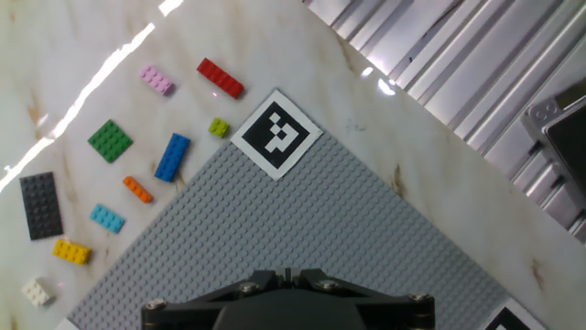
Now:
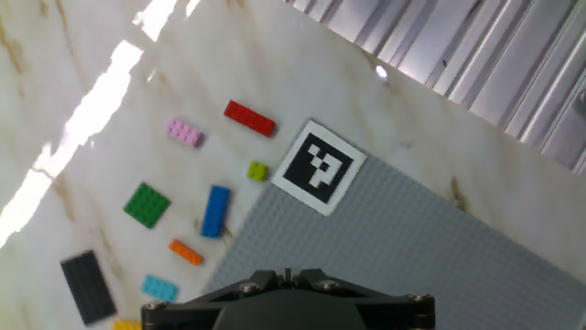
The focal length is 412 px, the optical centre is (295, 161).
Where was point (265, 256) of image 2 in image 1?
[212, 207]
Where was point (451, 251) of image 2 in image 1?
[383, 232]
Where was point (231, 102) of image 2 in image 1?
[205, 59]
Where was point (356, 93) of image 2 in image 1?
[323, 72]
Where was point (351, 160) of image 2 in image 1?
[307, 133]
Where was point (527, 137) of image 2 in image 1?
[474, 141]
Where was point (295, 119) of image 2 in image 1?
[263, 86]
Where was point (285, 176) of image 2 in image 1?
[244, 137]
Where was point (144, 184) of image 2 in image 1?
[111, 122]
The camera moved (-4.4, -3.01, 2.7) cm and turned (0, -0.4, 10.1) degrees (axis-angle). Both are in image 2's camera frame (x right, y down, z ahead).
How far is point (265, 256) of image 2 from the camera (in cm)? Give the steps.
Match in image 1: (212, 207)
Lens distortion: small
With the camera's turn undone = (212, 207) rotated by (0, 0.4, -10.1) degrees = (224, 221)
Disparity in x = 224 - 265 = -41 px
Pixels from centre = 224 - 295 = -71 px
Depth = (focal length * move right - pixels from centre * move ahead) / disparity = (412 * (-4.4) - (-71) * 2.7) / (-41) = (-1812.8 - (-191.7)) / (-41) = -1621.1 / (-41) = 39.5 cm
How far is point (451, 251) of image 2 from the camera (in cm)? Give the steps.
Match in image 1: (383, 232)
Lens distortion: small
With the camera's turn undone = (383, 232) rotated by (0, 0.4, -10.1) degrees = (397, 215)
Disparity in x = 397 - 451 = -54 px
Pixels from centre = 397 - 295 = 102 px
Depth = (focal length * move right - pixels from centre * move ahead) / disparity = (412 * (-4.4) - 102 * 2.7) / (-54) = (-1812.8 - 275.4) / (-54) = -2088.2 / (-54) = 38.7 cm
